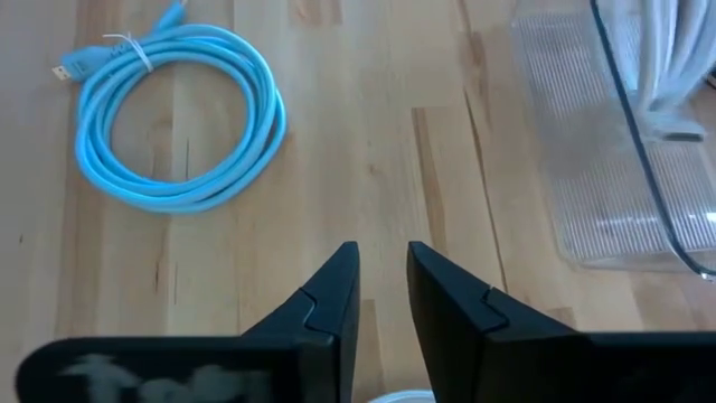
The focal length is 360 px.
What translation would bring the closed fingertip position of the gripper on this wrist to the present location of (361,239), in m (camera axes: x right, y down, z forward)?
(-0.006, 0.008, 0.140)

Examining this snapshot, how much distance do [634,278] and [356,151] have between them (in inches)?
8.19

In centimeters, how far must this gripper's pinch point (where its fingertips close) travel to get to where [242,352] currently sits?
7.8

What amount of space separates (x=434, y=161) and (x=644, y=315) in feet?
0.56

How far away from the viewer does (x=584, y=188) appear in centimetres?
26.1

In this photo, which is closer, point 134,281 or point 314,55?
point 134,281

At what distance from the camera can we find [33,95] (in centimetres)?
27.0

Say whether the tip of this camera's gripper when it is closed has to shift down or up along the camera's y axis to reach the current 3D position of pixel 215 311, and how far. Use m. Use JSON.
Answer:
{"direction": "down", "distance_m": 0.053}

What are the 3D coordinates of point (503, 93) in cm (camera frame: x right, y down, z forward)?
(11.4, -8.2, 28.1)

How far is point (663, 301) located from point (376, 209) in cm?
20.0

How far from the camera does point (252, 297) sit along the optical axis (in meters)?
0.24

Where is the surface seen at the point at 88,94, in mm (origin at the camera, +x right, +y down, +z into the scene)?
(-185, -73, 253)

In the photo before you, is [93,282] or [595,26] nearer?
[93,282]

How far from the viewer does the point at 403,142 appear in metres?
0.27

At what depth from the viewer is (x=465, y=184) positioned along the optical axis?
0.856 ft

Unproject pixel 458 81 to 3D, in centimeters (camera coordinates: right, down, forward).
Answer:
(7.9, -9.1, 28.2)

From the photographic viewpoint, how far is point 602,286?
24.3 cm

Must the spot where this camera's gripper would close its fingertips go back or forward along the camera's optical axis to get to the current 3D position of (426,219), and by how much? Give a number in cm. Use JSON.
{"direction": "forward", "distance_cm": 14.4}

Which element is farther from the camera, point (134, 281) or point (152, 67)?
point (152, 67)

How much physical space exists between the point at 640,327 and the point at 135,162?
0.36 m

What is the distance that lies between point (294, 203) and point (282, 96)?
0.272ft

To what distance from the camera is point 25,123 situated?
0.866 feet

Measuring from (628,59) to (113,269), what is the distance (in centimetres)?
41.3

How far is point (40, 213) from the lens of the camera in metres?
0.25

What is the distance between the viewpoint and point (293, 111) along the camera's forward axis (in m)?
0.27
